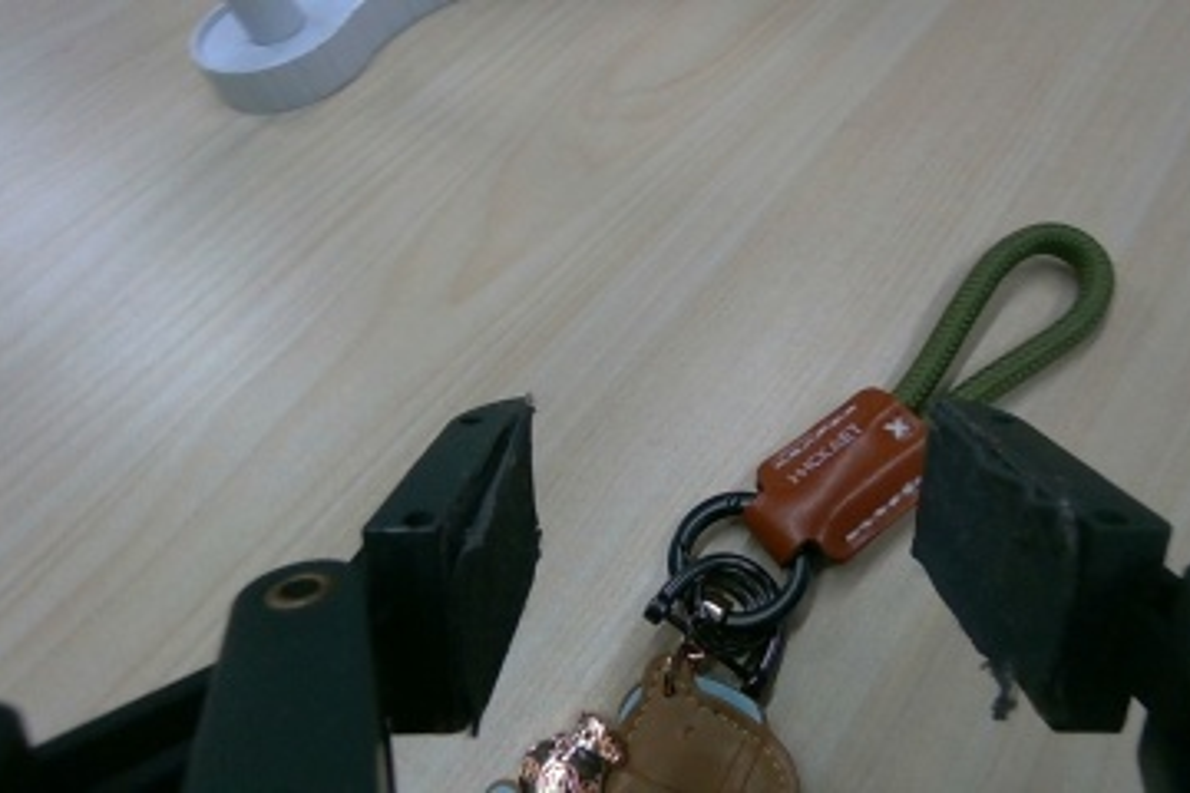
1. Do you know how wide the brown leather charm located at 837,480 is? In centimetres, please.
2.2 centimetres.
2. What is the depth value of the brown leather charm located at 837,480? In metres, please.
0.134 metres.
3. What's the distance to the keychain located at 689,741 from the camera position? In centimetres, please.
12.1 centimetres.
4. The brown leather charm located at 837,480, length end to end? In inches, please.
1.5 inches.
